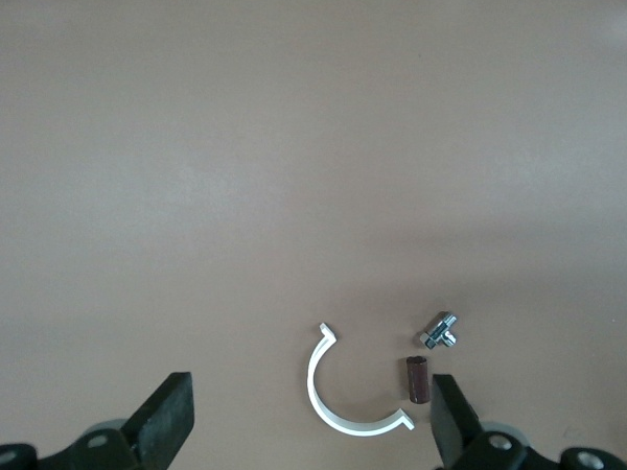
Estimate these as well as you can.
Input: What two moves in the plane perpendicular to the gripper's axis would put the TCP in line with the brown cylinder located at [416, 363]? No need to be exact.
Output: The gripper should go 12 cm right and 14 cm down.
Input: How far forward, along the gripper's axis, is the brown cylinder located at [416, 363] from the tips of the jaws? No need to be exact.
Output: Close to 40 cm.
